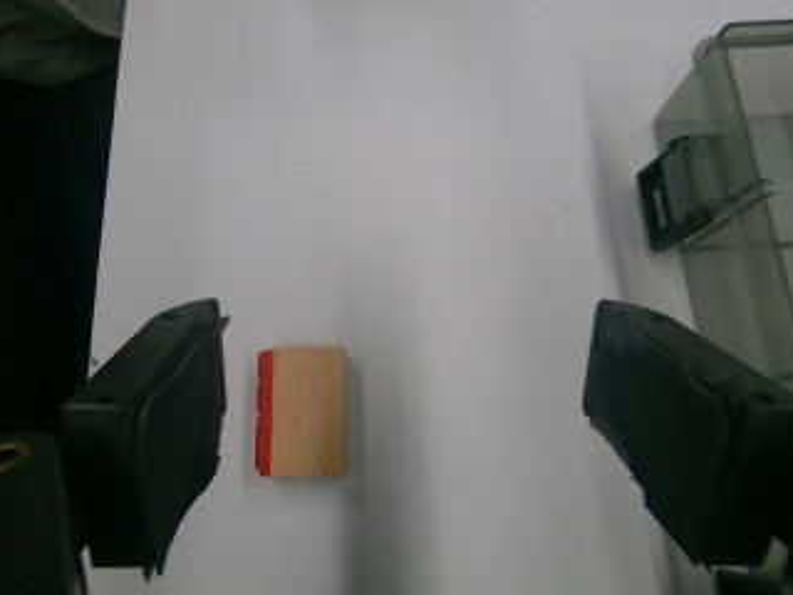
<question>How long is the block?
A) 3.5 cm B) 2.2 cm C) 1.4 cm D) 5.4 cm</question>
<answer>A) 3.5 cm</answer>
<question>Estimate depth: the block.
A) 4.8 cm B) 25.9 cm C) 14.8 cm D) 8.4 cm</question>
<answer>C) 14.8 cm</answer>
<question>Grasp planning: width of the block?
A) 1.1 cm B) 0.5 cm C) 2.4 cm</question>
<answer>C) 2.4 cm</answer>
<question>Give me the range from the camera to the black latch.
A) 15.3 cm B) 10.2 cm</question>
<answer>A) 15.3 cm</answer>
